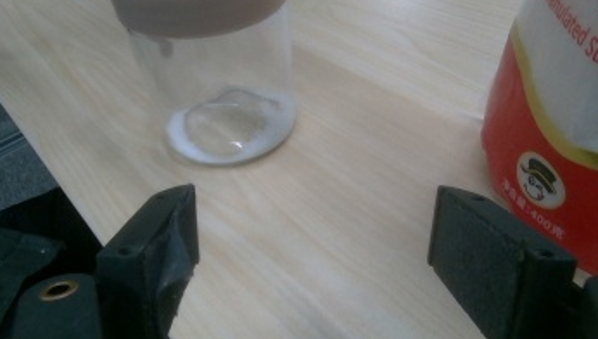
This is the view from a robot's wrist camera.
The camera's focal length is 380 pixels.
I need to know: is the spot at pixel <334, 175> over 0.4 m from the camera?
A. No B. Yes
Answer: A
